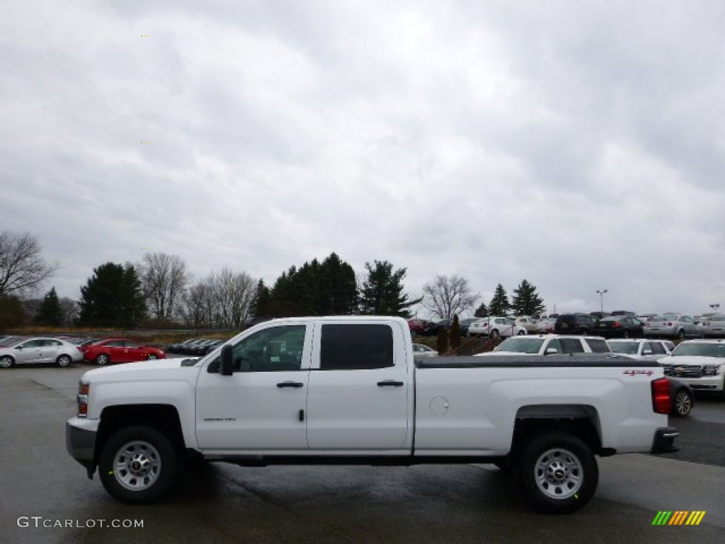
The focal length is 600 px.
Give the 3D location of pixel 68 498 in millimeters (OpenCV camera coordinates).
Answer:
(-3142, 2416, 6418)

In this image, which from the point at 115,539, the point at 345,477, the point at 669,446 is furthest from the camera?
the point at 345,477

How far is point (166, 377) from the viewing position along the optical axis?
625 cm

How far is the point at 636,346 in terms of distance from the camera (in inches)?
760

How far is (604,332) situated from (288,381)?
126 ft

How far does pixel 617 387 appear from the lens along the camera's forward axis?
605 cm

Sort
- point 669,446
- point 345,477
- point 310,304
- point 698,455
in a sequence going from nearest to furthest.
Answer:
point 669,446
point 345,477
point 698,455
point 310,304

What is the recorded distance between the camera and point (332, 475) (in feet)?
24.9

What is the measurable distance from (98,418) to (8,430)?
6.04 m

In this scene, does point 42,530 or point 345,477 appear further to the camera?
point 345,477

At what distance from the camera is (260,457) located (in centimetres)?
608

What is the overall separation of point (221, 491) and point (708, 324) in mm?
43885

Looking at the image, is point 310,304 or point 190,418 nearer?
point 190,418

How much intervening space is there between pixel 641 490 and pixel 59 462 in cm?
748

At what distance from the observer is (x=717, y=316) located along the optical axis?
45.3 meters

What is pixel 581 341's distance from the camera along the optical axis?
1755 cm

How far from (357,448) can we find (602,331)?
3809 cm

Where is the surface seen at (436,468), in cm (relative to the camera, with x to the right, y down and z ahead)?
(99, 264, 806)

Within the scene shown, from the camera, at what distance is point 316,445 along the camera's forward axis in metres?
6.02

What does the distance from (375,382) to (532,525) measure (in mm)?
1980

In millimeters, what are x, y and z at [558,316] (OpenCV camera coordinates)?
(13855, 3121, 42375)

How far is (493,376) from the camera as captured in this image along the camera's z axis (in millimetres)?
6055

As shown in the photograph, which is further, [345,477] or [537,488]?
[345,477]
